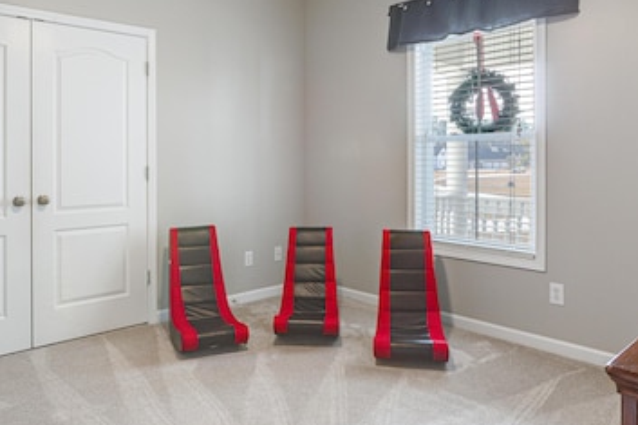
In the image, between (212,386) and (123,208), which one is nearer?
(212,386)

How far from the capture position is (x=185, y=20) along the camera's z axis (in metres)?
3.92

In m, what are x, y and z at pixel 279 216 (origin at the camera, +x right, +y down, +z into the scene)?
(-0.36, 0.02, 4.72)

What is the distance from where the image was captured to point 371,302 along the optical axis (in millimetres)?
4410

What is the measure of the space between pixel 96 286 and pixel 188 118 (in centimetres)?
140

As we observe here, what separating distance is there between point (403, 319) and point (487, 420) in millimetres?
1047

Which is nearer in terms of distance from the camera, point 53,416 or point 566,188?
point 53,416

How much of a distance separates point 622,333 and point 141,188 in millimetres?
3164

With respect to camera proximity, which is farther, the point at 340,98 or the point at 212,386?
the point at 340,98

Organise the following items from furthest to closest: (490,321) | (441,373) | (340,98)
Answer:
1. (340,98)
2. (490,321)
3. (441,373)

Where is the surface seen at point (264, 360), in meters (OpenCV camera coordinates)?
(-0.33, 0.88, 3.25)

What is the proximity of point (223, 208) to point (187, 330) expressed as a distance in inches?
48.8

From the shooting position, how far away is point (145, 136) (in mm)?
3777

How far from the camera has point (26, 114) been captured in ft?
10.5

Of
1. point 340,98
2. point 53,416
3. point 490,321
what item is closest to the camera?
point 53,416

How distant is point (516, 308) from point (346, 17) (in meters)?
2.64

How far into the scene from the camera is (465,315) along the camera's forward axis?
3826mm

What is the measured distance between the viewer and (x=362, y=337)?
368cm

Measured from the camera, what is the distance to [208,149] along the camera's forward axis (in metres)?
4.16

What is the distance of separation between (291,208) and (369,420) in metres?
2.52

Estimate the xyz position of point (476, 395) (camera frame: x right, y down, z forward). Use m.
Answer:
(0.79, 0.92, 2.84)

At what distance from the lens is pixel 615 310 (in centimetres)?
313

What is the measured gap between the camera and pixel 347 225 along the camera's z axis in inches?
180
